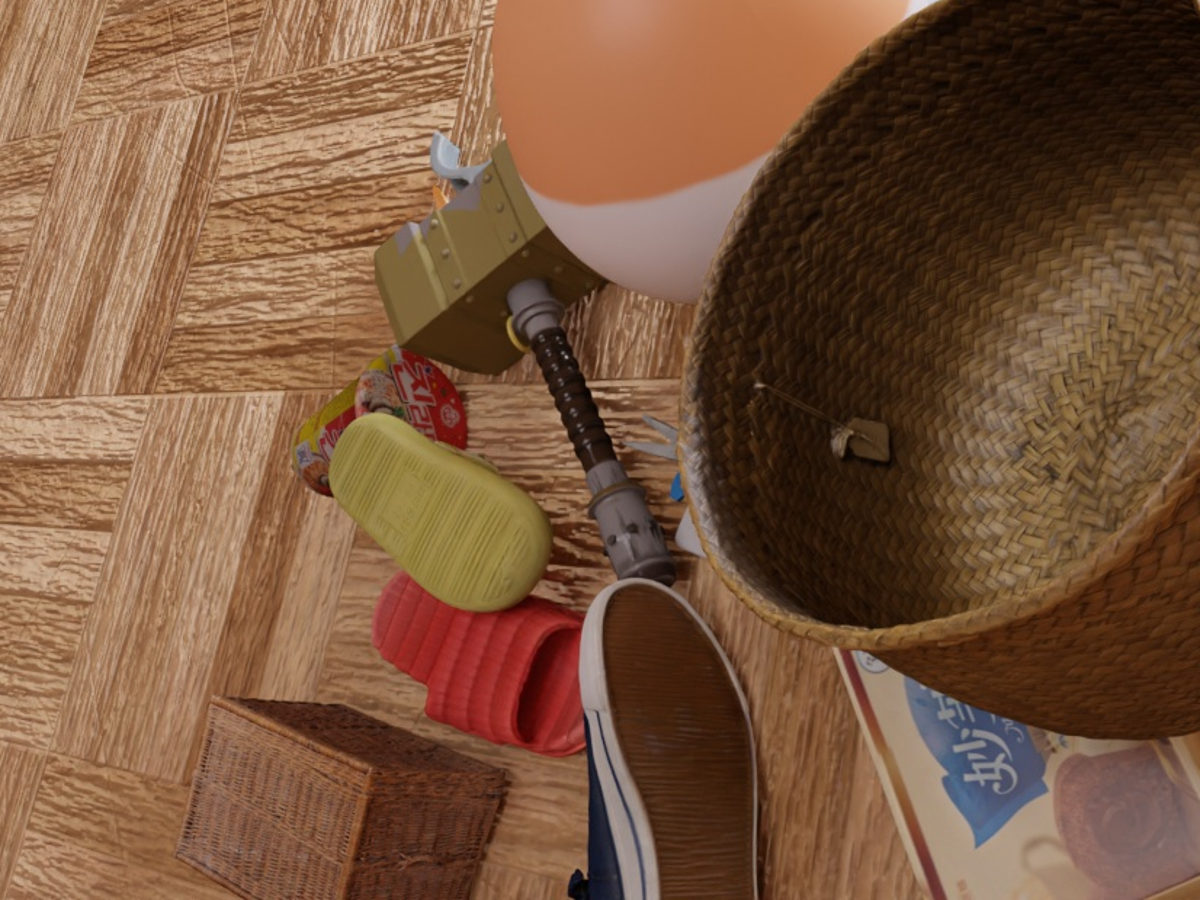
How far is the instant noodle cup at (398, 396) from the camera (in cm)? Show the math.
Edge pixels: (292, 456), (461, 397)
Physical size across the line of sight ≈ 13.6 cm
Size in the image = √((461 − 292)² + (456 − 397)²) = 179 px
Focal length ≈ 1330 px
Depth = focal length × physical size / size in the image = 1330 × 13.6 / 179 = 101.1 cm
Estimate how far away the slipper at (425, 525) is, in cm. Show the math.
Edge pixels: (339, 437), (534, 586)
Physical size across the line of sight ≈ 16.7 cm
Size in the image = √((534 − 339)² + (586 − 437)²) = 245 px
Depth = focal length × physical size / size in the image = 1330 × 16.7 / 245 = 90.7 cm
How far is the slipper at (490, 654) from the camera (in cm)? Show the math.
Edge pixels: (372, 644), (579, 644)
Physical size across the line of sight ≈ 14.0 cm
Size in the image = 579 − 372 = 207 px
Depth = focal length × physical size / size in the image = 1330 × 14.0 / 207 = 90.0 cm
